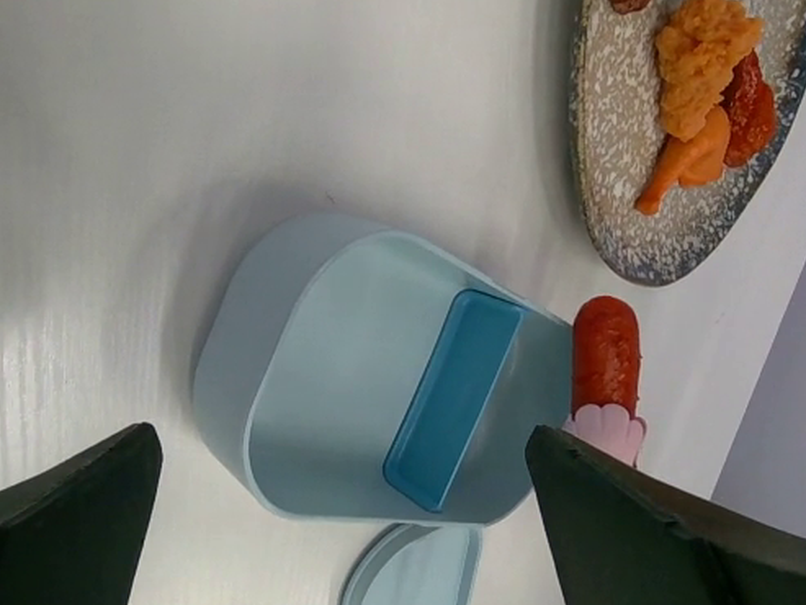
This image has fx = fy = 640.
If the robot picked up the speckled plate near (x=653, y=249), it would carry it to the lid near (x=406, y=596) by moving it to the left in the frame.
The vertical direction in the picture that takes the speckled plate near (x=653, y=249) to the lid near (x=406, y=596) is down.
